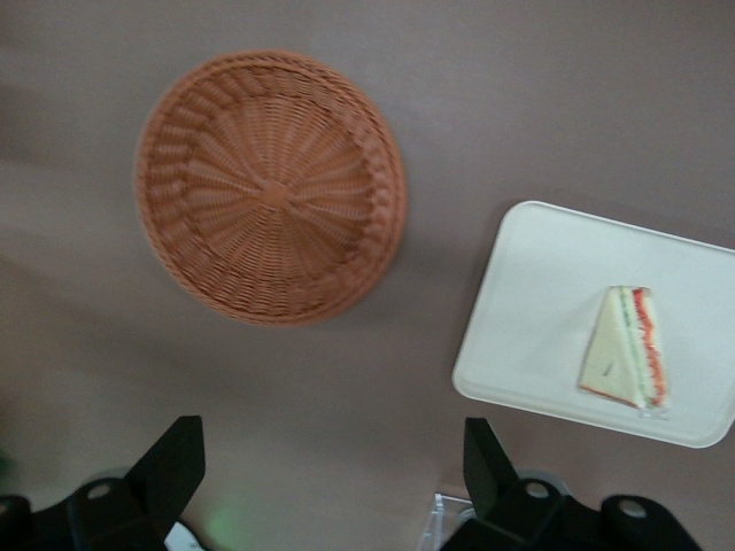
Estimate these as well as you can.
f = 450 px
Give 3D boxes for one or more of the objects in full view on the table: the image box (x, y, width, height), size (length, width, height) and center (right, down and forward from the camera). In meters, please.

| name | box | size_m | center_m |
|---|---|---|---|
| round wicker basket | [137, 52, 268, 274] | [0.281, 0.279, 0.059] | [-0.103, -0.088, 0.502] |

